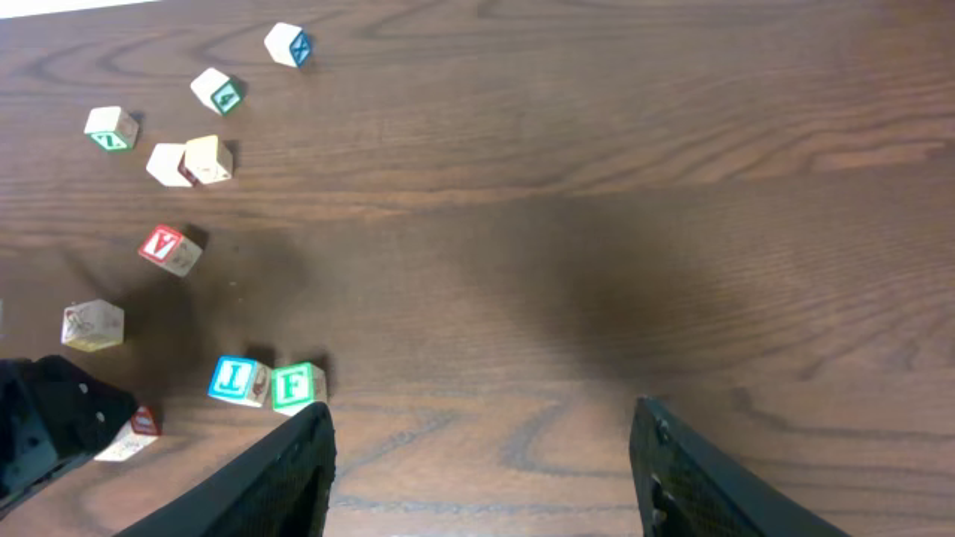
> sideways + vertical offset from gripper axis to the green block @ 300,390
Left 12.6 cm, then down 15.5 cm
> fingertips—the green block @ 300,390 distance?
28.7 cm
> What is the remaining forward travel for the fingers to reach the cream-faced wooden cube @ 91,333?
24.9 cm
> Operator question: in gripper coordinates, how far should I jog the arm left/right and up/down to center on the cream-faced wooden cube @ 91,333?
Left 30.3 cm, then down 13.4 cm
